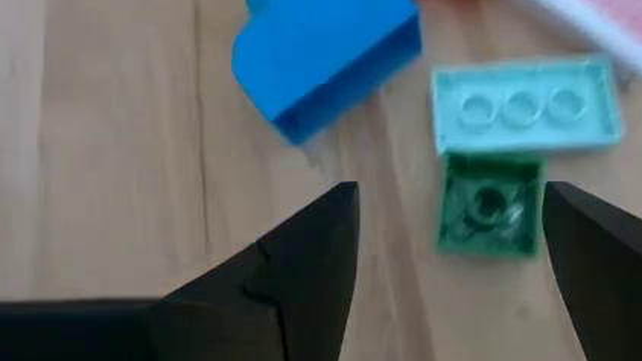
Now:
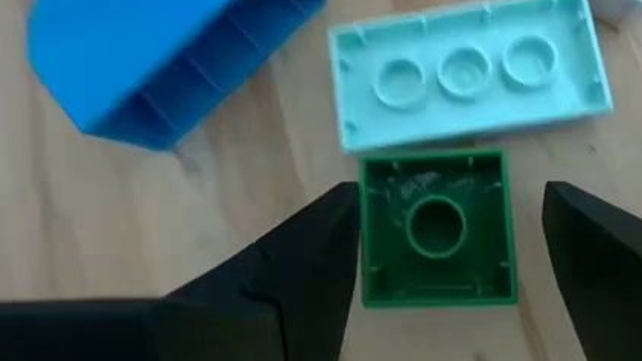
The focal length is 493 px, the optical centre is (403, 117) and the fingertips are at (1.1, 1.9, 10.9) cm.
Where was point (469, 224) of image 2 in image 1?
[511, 205]
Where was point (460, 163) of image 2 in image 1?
[510, 166]
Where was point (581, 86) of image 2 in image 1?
[600, 124]
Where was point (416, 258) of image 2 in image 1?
[471, 222]
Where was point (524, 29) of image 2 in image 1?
[564, 83]
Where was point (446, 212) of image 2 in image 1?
[496, 196]
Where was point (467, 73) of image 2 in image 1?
[523, 109]
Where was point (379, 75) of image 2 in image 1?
[463, 104]
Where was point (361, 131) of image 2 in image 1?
[448, 140]
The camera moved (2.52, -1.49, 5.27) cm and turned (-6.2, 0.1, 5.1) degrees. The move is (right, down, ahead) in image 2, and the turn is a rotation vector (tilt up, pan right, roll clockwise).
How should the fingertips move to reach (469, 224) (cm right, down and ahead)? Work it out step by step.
Match in image 1: (511, 205)
Lens distortion: small
With the camera's turn undone = (511, 205) rotated by (6.2, -0.1, -5.1) degrees = (514, 141)
Shift in y = 141 - 224 = -83 px
Pixels from centre = 141 - 117 = 24 px
Depth = (focal length * move down - pixels from centre * move ahead) / shift = (493 * (-1.49) - 24 * 5.27) / (-83) = (-734.57 - 126.48) / (-83) = -861.05 / (-83) = 10.4 cm
Right of the camera = (x - centre x) * depth / focal length = (469 - 403) * 10.4 / 493 = 1.4 cm
Down from the camera = (y - centre y) * depth / focal length = (224 - 117) * 10.4 / 493 = 2.3 cm
From the fingertips = (right, down, depth) - fingertips = (1.4, 2.3, 10.4) - (1.1, 1.9, 10.9) = (0.3, 0.4, -0.5) cm
Would the fingertips close on that exact spot? yes
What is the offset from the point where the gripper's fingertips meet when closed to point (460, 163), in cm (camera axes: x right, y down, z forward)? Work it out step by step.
Match in image 1: (510, 166)
Lens distortion: small
With the camera's turn undone = (510, 166) rotated by (6.2, -0.1, -5.1) degrees = (510, 103)
Shift in y = 103 - 163 = -60 px
Pixels from centre = 103 - 117 = -14 px
Depth = (focal length * move down - pixels from centre * move ahead) / shift = (493 * (-1.49) - (-14) * 5.27) / (-60) = (-734.57 - (-73.78)) / (-60) = -660.79 / (-60) = 11.0 cm
Right of the camera = (x - centre x) * depth / focal length = (460 - 403) * 11.0 / 493 = 1.3 cm
Down from the camera = (y - centre y) * depth / focal length = (163 - 117) * 11.0 / 493 = 1.0 cm
From the fingertips = (right, down, depth) - fingertips = (1.3, 1.0, 11.0) - (1.1, 1.9, 10.9) = (0.2, -0.9, 0.1) cm
Would the fingertips close on that exact spot? yes
